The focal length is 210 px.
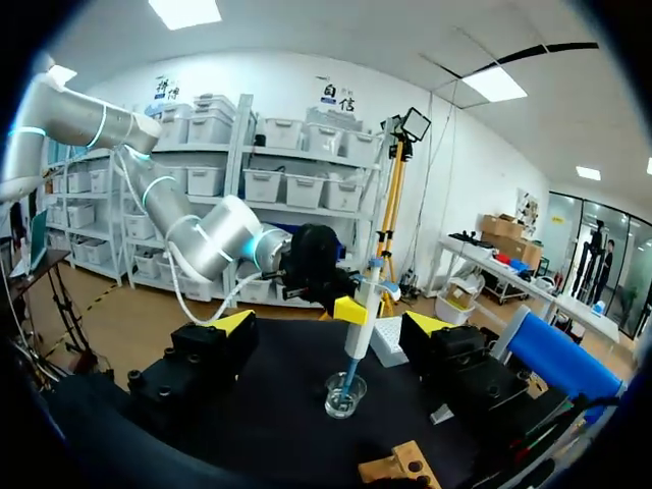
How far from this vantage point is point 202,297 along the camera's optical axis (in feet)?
5.043

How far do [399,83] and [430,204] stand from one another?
157.1 cm

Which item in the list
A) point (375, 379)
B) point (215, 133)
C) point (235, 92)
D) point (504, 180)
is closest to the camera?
point (375, 379)

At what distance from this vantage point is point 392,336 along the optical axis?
472 millimetres

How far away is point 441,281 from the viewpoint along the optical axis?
2798 millimetres

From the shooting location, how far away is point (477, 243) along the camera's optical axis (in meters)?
1.864

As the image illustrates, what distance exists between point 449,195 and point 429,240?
0.682 m

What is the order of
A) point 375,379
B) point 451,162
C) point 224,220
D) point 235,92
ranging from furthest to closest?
point 451,162 → point 235,92 → point 375,379 → point 224,220

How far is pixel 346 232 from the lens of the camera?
231.8cm

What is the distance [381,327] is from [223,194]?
163.8 centimetres

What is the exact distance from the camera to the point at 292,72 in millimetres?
1755

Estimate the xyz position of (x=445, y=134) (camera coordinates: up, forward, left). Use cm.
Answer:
(134.0, 227.9, -150.3)

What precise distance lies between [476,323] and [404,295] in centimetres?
96.9

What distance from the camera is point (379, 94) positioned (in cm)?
199.2

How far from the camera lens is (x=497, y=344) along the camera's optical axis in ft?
0.791

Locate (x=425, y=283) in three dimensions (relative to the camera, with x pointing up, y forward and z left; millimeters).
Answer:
(-650, 2798, -1348)

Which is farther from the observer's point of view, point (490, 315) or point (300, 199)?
point (490, 315)

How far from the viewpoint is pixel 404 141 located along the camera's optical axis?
1487mm

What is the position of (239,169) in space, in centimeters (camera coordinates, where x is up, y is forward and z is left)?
(51.6, 146.8, 68.2)

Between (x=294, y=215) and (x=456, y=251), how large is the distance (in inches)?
69.47

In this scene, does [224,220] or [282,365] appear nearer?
[224,220]

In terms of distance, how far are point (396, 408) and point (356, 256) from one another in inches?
66.29

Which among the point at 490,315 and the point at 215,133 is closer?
the point at 215,133
